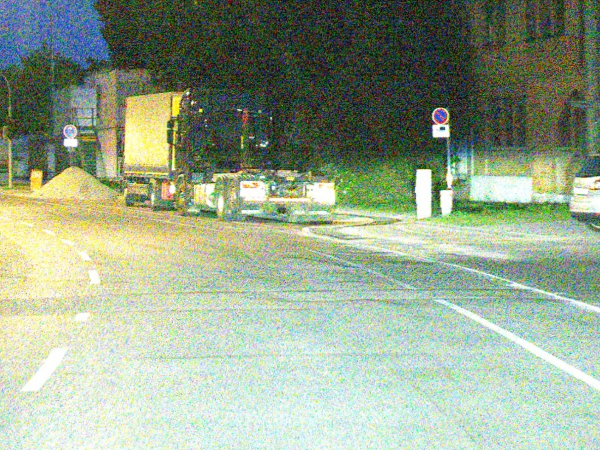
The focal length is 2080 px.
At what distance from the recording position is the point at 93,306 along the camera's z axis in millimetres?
22116

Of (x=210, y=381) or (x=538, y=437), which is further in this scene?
(x=210, y=381)

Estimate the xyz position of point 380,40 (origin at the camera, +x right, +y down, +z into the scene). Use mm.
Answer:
(2571, -5863, 66442)

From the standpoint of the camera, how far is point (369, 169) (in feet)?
215

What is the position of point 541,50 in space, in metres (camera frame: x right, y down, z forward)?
(6.99, -5.00, 59.95)

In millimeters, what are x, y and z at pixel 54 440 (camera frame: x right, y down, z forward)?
(-1357, 1185, 11586)

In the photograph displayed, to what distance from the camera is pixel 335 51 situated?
76591mm

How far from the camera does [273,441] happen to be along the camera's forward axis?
1132 centimetres

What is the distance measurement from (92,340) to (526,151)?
44793 millimetres

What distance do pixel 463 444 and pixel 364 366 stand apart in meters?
4.35

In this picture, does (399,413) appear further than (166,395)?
No

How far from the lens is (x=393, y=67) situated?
66.0 meters

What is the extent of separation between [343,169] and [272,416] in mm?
54238

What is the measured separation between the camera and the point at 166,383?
47.6ft

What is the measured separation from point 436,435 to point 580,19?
154 ft

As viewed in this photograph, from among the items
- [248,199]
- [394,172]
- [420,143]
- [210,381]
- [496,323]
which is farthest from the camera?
[394,172]

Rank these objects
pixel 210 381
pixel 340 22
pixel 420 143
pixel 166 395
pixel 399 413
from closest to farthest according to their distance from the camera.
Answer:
pixel 399 413, pixel 166 395, pixel 210 381, pixel 420 143, pixel 340 22

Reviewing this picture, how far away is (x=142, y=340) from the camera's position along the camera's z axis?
58.1ft

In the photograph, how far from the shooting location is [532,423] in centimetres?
1212

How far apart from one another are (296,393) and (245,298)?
952 cm

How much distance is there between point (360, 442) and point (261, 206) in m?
42.6

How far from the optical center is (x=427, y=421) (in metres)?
12.2

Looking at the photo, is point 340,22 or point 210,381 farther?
point 340,22
